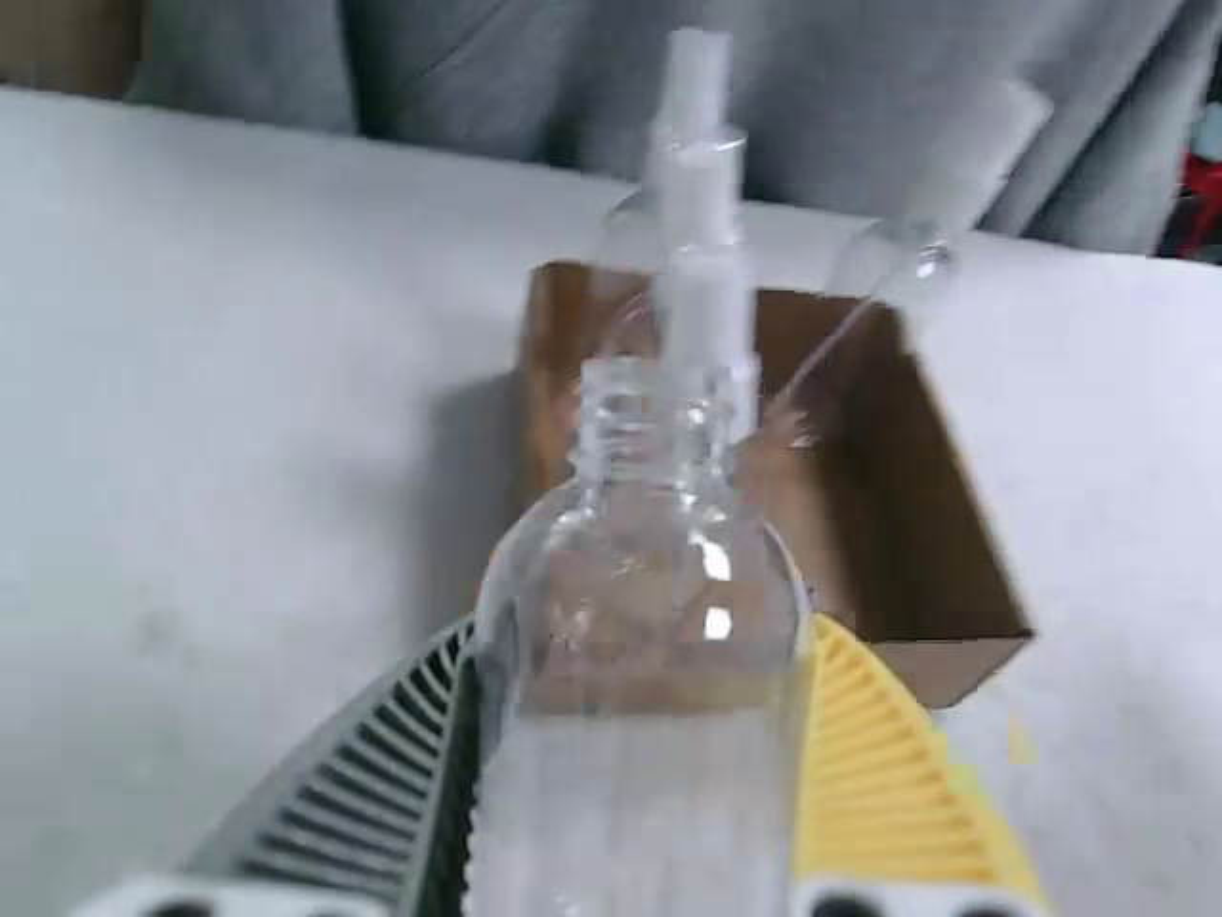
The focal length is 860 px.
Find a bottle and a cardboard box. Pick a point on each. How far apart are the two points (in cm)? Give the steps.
Bottle: at (642, 612), depth ~ 10.3 cm
Cardboard box: at (871, 507), depth ~ 37.6 cm
Offset across the image ~ 10.8 cm
Depth offset = 37.6 - 10.3 = 27.3 cm
Total distance = sqrt(offset across the image**2 + depth offset**2) = sqrt(10.8**2 + 27.3**2) = 29.4 cm
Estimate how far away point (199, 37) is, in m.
0.463
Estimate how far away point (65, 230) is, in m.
0.396
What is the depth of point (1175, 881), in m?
0.294
